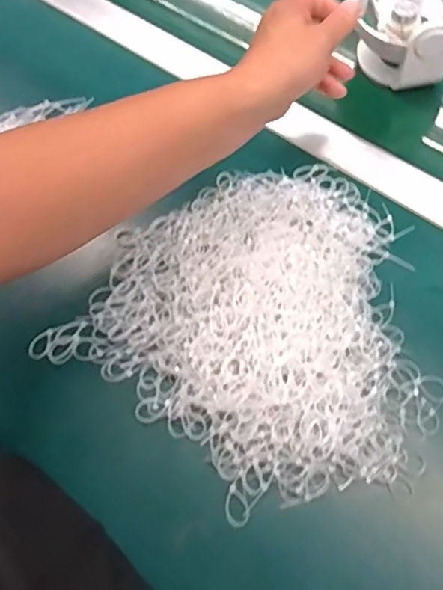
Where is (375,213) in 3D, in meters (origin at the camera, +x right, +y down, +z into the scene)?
(0.137, -0.073, 0.492)

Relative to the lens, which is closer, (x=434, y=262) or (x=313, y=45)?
(x=313, y=45)

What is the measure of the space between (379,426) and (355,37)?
15.05 inches

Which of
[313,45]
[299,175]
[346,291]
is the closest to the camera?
[313,45]

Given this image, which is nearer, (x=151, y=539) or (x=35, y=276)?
(x=151, y=539)

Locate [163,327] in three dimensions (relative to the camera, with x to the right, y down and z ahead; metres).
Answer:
(-0.041, 0.020, 0.472)

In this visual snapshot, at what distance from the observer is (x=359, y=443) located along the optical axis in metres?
0.43

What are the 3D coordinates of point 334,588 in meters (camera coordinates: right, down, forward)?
(0.075, 0.178, 0.404)

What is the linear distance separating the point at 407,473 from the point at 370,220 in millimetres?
198

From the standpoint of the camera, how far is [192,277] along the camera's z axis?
47.4cm

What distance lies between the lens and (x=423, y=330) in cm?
46.2

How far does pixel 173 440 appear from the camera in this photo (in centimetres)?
45.1

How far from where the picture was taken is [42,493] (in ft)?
1.24

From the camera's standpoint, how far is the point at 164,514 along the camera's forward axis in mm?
437

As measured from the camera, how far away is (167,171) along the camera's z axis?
0.41 m

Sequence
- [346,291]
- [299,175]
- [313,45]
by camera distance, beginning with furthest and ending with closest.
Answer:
[299,175] → [346,291] → [313,45]

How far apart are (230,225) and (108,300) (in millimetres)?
113

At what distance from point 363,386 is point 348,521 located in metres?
0.09

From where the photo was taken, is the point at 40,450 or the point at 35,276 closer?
the point at 40,450

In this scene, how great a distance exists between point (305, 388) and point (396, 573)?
4.86 inches

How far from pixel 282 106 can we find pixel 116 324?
214 millimetres

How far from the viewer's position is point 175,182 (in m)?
0.42

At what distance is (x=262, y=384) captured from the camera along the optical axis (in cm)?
43.3
